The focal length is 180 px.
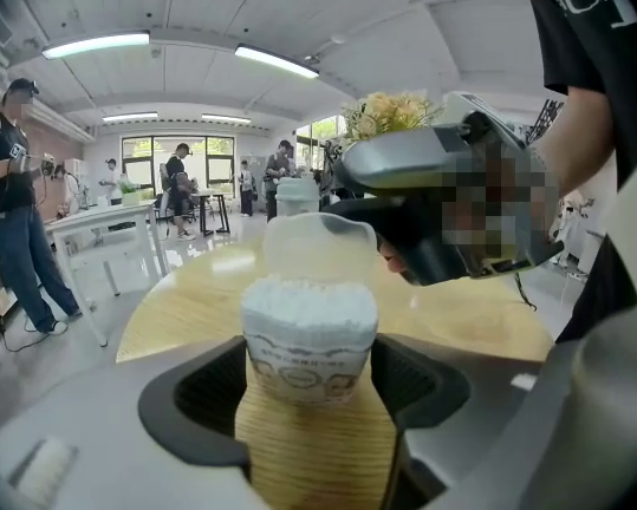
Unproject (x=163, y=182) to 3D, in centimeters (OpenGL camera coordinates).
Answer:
(-240.4, 112.9, -207.8)

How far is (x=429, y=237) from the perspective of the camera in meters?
0.10

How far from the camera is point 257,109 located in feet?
11.06

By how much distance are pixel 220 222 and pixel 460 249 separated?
14.156 feet

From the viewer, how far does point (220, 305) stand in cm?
19.1

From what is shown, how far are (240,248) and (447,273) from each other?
0.38 meters

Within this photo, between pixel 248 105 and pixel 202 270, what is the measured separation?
4.69 metres

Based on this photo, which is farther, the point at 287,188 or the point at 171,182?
the point at 171,182

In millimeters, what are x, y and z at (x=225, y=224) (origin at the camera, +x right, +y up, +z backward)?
(-1910, 615, -3327)

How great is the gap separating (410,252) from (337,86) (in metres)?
3.79

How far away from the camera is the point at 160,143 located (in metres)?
3.39

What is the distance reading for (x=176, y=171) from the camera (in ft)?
6.97

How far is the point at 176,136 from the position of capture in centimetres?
360.5

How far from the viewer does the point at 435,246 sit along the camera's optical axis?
0.348 feet

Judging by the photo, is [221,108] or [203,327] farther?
[221,108]

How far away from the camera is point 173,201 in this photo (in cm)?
226.4

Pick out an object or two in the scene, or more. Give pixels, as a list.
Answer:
- container (312, 354)
- translucent lid (318, 246)

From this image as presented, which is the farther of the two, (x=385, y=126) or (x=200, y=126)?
(x=200, y=126)
